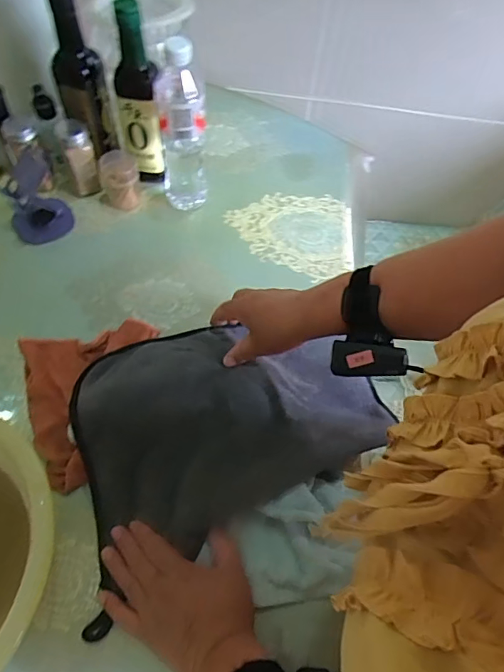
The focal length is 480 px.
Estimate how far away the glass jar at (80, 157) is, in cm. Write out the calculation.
Edge pixels: (66, 118), (89, 195)
True span ≈ 12.3 cm
Span in pixels = √((89 − 66)² + (195 − 118)²) = 80 px
Depth = focal length × true span ÷ span in pixels = 480 × 12.3 ÷ 80 = 73.8 cm
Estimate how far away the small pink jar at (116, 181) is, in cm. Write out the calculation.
Edge pixels: (114, 149), (124, 211)
True span ≈ 9.4 cm
Span in pixels = √((124 − 114)² + (211 − 149)²) = 63 px
Depth = focal length × true span ÷ span in pixels = 480 × 9.4 ÷ 63 = 71.6 cm
